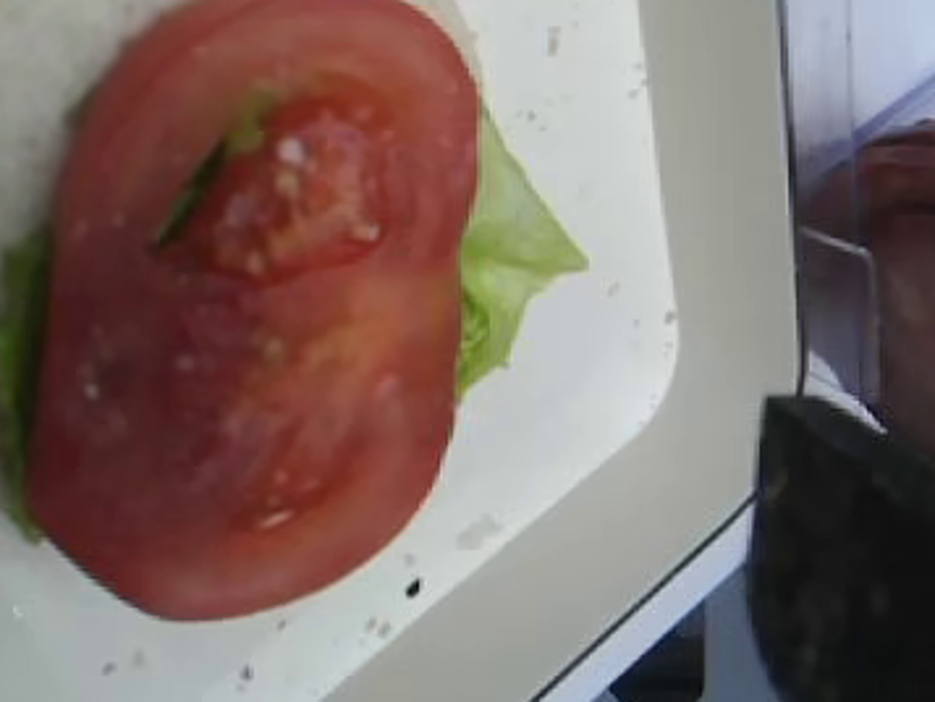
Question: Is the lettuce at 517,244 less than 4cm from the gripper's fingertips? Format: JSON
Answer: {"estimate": false}

